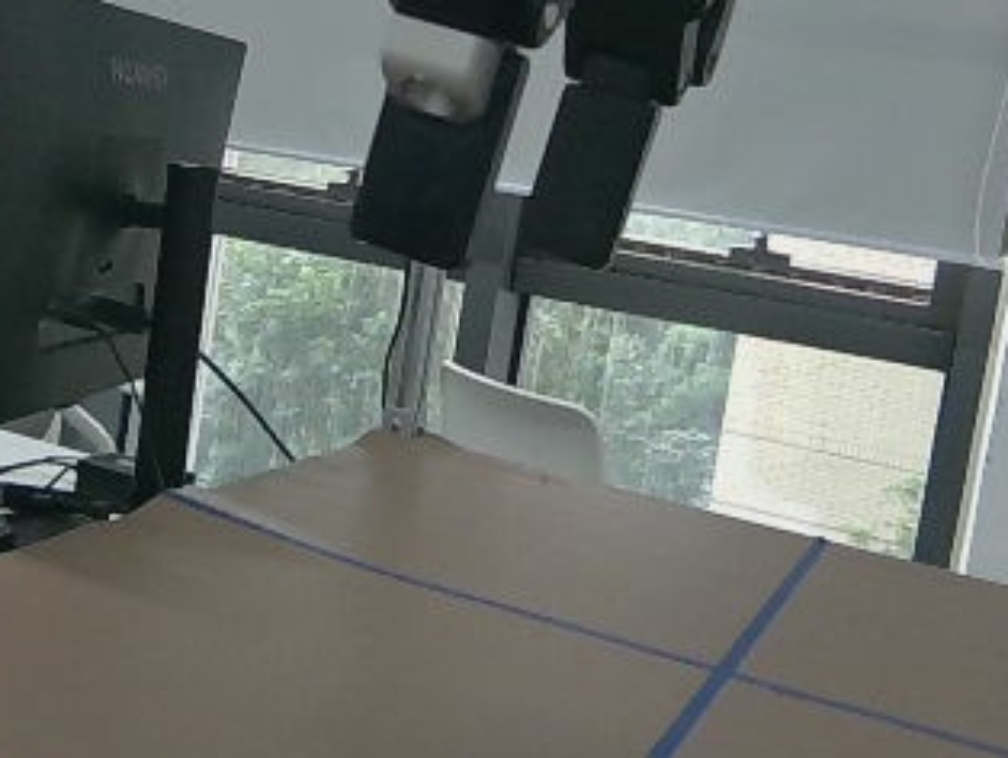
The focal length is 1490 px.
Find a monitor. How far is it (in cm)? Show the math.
Pixel: (46, 274)
Edges: (29, 411), (102, 0)
Apparent size = √((102 - 29)² + (411 - 0)²) = 417 px
Physical size ≈ 31.4 cm
Depth = focal length · physical size / apparent size = 1490 · 31.4 / 417 = 112.2 cm
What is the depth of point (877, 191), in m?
2.38
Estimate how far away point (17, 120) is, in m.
1.02
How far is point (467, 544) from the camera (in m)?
1.05
